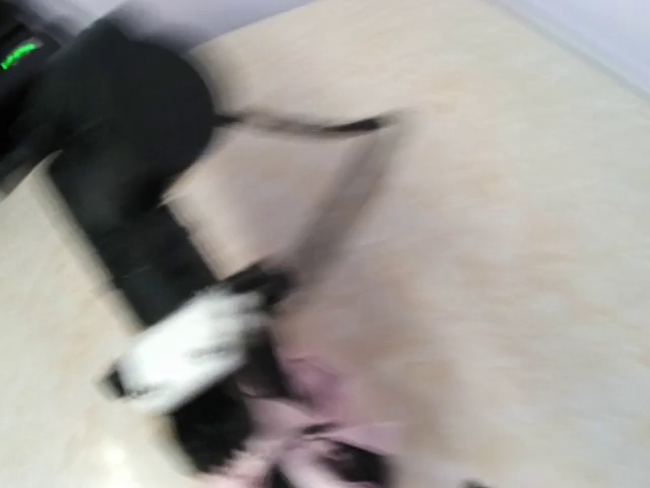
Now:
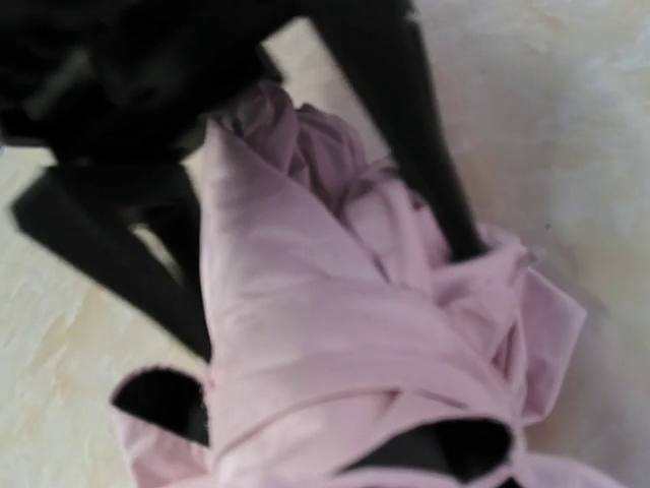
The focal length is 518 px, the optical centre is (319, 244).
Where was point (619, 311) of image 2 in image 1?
[378, 377]
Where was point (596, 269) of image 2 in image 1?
[366, 359]
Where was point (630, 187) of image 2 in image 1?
[380, 316]
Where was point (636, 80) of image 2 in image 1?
[384, 251]
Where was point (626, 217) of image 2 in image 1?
[379, 331]
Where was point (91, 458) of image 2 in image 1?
out of view
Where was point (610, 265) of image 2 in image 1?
[373, 357]
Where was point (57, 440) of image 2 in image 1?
out of view
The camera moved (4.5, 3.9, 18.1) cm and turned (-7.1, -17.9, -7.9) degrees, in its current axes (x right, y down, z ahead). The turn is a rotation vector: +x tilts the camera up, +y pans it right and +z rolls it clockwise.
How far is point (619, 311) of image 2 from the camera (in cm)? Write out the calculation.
Match in image 1: (378, 377)
Lens distortion: too large to triangulate
Depth by eye ≈ 13.7 cm
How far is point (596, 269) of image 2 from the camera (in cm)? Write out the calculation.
Match in image 1: (366, 359)
Lens distortion: too large to triangulate
Depth by eye ≈ 14.7 cm
